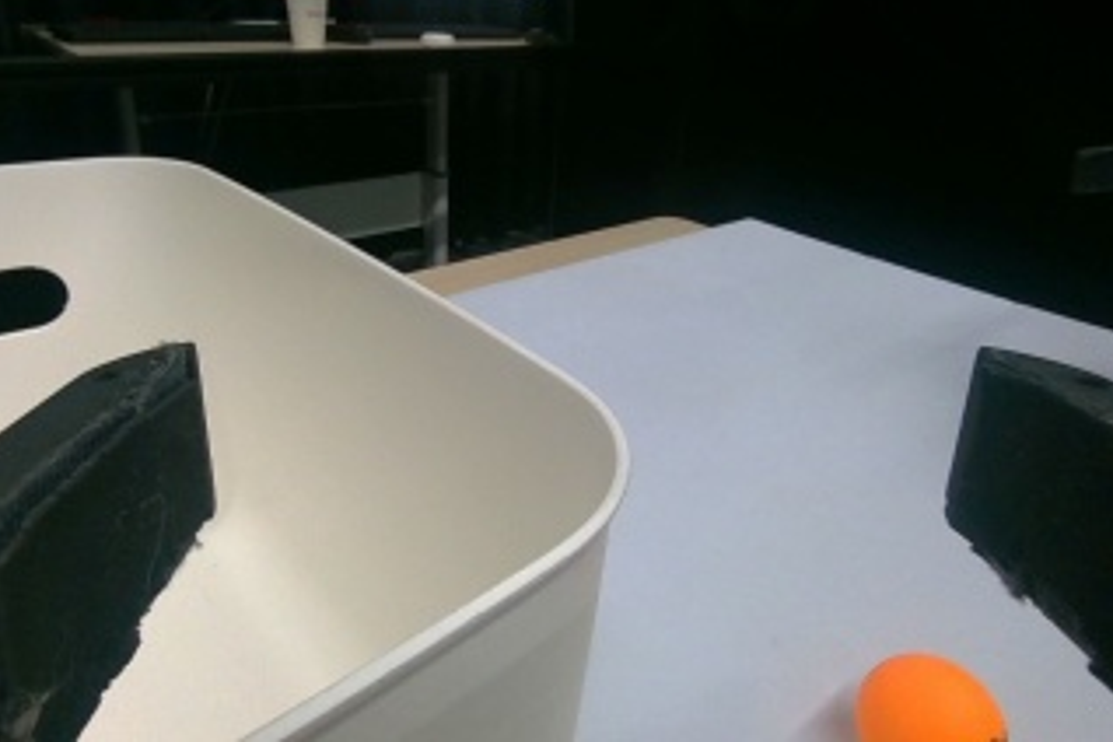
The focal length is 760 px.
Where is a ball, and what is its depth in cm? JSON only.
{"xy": [929, 701], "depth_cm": 21.9}
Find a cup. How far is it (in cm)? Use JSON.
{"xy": [306, 15], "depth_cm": 139.1}
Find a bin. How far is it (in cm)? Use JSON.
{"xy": [540, 411], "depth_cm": 15.2}
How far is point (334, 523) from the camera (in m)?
0.247
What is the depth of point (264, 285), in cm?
25.0
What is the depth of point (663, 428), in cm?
41.5
